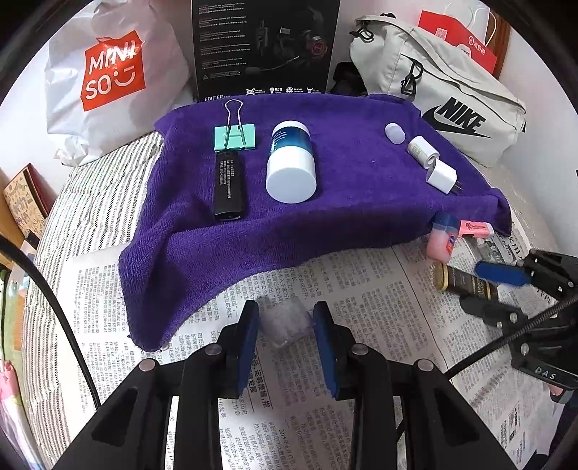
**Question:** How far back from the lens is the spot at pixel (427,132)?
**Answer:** About 9.2in from the camera.

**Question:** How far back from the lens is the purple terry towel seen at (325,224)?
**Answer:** About 4.8in from the camera.

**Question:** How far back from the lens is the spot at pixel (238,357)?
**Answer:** About 2.9in from the camera.

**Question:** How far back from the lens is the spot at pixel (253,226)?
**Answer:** About 4.4in from the camera.

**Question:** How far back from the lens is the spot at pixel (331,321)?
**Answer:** About 3.8in from the camera.

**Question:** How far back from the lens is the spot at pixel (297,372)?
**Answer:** About 4.3in from the camera.

